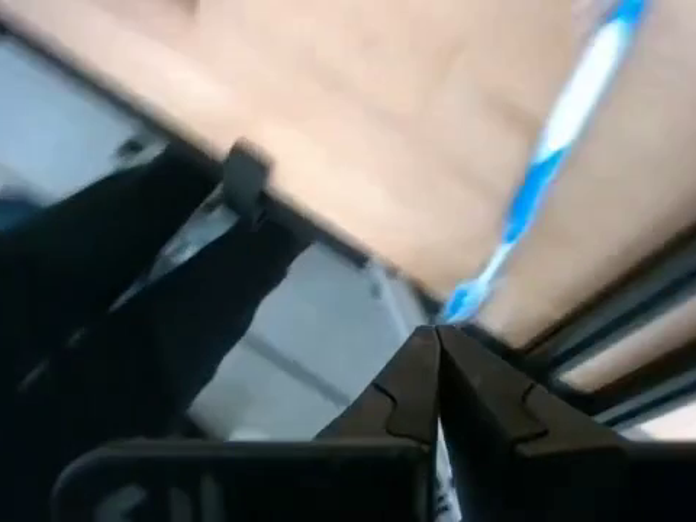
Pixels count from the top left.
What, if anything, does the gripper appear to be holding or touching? Apparently the end of a slender object
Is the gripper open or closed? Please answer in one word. Closed
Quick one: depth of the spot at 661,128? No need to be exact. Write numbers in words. Eighteen centimetres.
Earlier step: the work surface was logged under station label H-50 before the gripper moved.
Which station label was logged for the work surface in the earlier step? The work surface was logged under station label H-50.
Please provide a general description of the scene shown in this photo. The blurry photo shows a light wooden surface with a dark edge, viewed at a tilt from a camera mounted near a black gripper. A slender blue and white object lies across the surface, reaching towards the gripper. Beyond the edge, dark shapes resembling a person's clothed legs are visible above a pale grey floor.
